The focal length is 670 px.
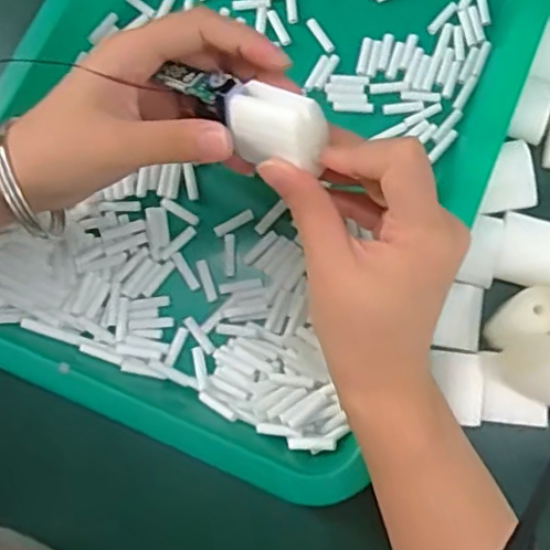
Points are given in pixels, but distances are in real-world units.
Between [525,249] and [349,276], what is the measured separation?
0.401ft

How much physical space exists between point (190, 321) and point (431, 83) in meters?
0.18

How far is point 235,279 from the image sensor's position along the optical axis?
359 mm

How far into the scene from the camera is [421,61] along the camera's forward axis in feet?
1.19

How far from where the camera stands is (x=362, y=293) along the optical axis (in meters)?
0.26

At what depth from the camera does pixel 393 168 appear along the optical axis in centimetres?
23.7

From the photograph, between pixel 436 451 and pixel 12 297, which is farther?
pixel 12 297

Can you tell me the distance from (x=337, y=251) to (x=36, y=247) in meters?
0.18

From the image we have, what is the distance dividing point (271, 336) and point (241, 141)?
0.380ft

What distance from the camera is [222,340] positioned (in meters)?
0.36

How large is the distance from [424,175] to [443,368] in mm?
121

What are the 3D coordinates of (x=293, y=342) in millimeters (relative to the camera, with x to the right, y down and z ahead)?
(10, 33, 345)

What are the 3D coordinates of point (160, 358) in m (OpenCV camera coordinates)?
(-0.057, 0.041, 0.354)

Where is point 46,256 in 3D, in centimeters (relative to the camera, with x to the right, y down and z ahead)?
(-11.7, -1.1, 36.4)

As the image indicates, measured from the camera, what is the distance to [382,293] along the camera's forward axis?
0.832 feet

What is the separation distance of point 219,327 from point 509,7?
0.791 ft

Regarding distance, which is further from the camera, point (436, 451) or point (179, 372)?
point (179, 372)

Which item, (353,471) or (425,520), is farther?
(353,471)

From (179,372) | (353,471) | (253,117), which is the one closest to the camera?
(253,117)

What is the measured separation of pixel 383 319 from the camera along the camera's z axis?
0.843 ft

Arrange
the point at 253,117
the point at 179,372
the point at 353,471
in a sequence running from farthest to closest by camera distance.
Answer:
the point at 179,372 → the point at 353,471 → the point at 253,117

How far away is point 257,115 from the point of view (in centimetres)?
25.8

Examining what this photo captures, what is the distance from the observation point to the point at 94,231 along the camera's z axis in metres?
0.37
